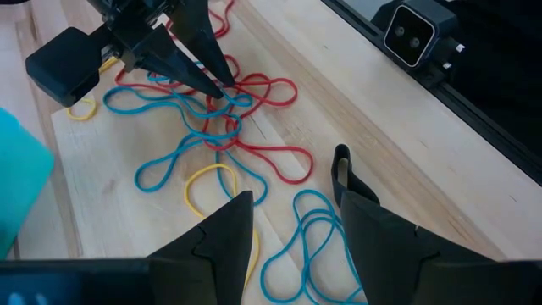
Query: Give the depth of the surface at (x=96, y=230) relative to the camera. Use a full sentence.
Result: The surface at (x=96, y=230) sits 21.0 centimetres from the camera.
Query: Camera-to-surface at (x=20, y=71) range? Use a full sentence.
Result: In this image, the depth of the surface at (x=20, y=71) is roughly 30.0 centimetres.
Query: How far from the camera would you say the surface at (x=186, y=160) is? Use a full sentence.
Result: The surface at (x=186, y=160) lies at roughly 23.4 centimetres from the camera.
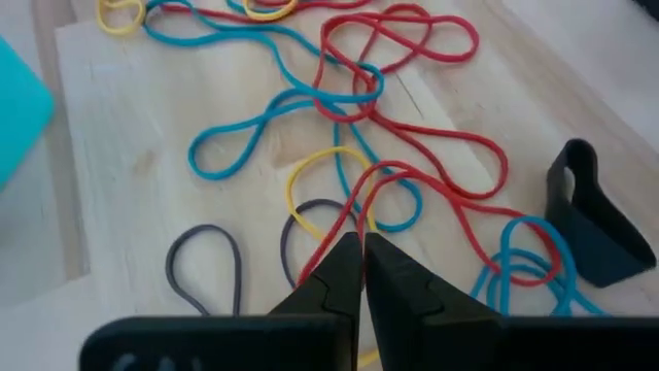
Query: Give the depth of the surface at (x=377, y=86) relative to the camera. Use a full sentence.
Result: The surface at (x=377, y=86) sits 17.0 centimetres from the camera.
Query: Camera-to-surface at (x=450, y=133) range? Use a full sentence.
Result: In this image, the depth of the surface at (x=450, y=133) is roughly 15.9 centimetres.
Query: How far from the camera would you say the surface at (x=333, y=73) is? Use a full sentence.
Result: The surface at (x=333, y=73) lies at roughly 17.7 centimetres from the camera.
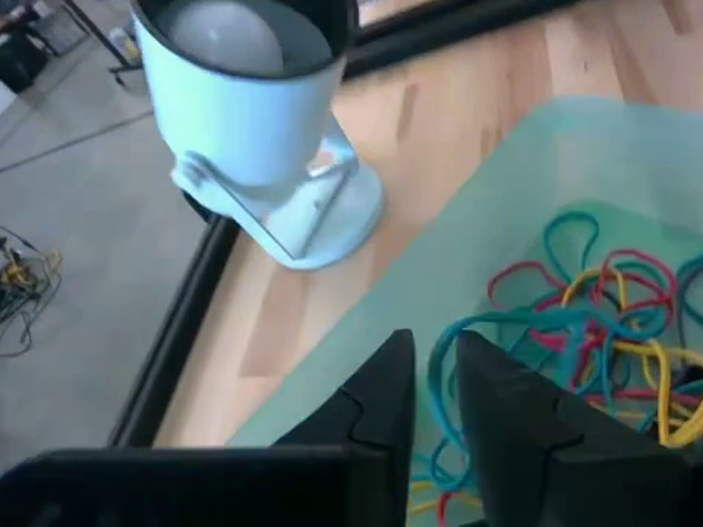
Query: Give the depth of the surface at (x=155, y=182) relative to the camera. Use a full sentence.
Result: The surface at (x=155, y=182) sits 263.6 centimetres from the camera.
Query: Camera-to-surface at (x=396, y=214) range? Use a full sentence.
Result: In this image, the depth of the surface at (x=396, y=214) is roughly 34.6 centimetres.
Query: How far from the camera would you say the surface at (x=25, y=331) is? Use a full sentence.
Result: The surface at (x=25, y=331) lies at roughly 226.2 centimetres from the camera.
